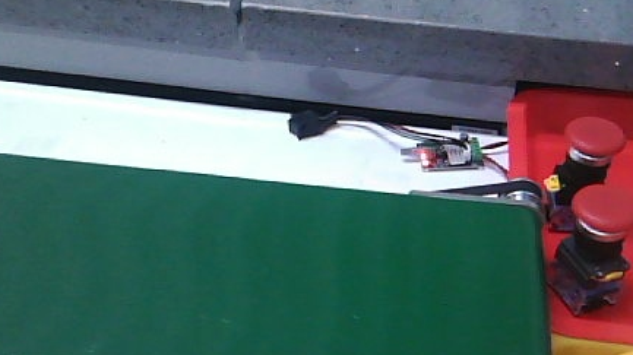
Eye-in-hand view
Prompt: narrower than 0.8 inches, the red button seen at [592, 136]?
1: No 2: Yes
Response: 1: No

